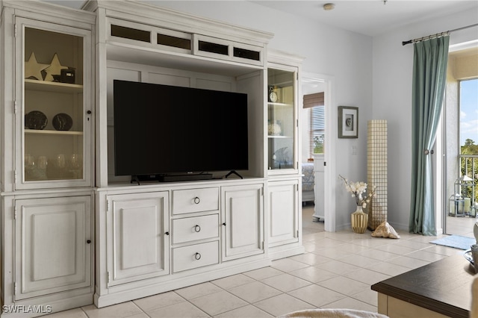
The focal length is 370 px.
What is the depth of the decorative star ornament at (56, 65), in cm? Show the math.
Edges: (44, 80), (63, 65)
Physical span: about 17.5 cm
Span in pixels = sqrt((63 - 44)^2 + (80 - 65)^2) = 24 px
Depth = focal length * physical span / span in pixels = 370 * 17.5 / 24 = 269.8 cm
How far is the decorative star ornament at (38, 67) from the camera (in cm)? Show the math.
Edges: (33, 52), (33, 78)
Physical span: about 19.0 cm
Span in pixels = 78 - 52 = 26 px
Depth = focal length * physical span / span in pixels = 370 * 19.0 / 26 = 270.4 cm
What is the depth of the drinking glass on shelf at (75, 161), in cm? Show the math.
Edges: (73, 153), (76, 168)
Physical span: about 11.5 cm
Span in pixels = sqrt((76 - 73)^2 + (168 - 153)^2) = 15 px
Depth = focal length * physical span / span in pixels = 370 * 11.5 / 15 = 283.7 cm
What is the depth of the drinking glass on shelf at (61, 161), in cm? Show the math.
Edges: (60, 153), (61, 168)
Physical span: about 10.7 cm
Span in pixels = sqrt((61 - 60)^2 + (168 - 153)^2) = 15 px
Depth = focal length * physical span / span in pixels = 370 * 10.7 / 15 = 263.9 cm
